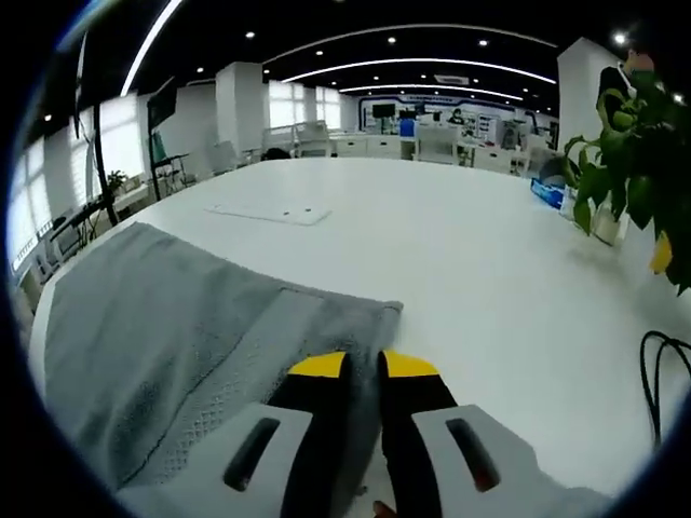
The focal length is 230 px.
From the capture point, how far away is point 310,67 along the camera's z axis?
4.228 meters

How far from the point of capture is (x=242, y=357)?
0.392ft

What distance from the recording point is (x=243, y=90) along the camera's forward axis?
3.219 m

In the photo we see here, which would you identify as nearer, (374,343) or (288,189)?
(374,343)

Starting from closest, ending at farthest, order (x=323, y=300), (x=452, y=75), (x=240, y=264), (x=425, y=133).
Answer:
1. (x=323, y=300)
2. (x=240, y=264)
3. (x=425, y=133)
4. (x=452, y=75)

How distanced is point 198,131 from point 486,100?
7328mm

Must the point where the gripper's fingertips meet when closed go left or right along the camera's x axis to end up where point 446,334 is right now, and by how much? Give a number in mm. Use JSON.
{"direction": "right", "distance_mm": 48}

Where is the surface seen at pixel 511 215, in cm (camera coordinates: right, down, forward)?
(25.8, -6.2, 32.0)

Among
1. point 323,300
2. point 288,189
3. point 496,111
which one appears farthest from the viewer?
point 496,111

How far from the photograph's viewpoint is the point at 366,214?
32.0 cm

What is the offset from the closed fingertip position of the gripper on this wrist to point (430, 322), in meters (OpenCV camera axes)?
(0.039, -0.007, 0.021)

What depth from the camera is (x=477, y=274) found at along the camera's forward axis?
0.191 m

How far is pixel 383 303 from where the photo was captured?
16.0cm

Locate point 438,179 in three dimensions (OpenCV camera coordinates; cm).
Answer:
(19.8, -17.6, 51.5)

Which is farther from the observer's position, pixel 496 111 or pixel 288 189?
pixel 496 111

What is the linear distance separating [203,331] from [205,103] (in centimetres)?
568.3

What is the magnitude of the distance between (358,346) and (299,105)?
266.22 inches

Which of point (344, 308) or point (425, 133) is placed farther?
point (425, 133)

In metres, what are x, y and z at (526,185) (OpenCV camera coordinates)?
(0.518, -0.205, 0.542)

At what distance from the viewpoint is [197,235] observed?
0.292 metres

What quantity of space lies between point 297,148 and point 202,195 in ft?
8.021

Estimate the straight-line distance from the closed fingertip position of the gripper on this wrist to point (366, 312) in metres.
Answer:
0.028

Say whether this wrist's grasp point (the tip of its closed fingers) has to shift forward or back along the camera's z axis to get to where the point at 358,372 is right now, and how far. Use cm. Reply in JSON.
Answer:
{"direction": "back", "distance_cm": 2.0}

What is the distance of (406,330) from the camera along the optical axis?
0.144 meters

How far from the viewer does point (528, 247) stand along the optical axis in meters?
0.228

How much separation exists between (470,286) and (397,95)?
692.7 centimetres

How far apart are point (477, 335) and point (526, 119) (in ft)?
24.574
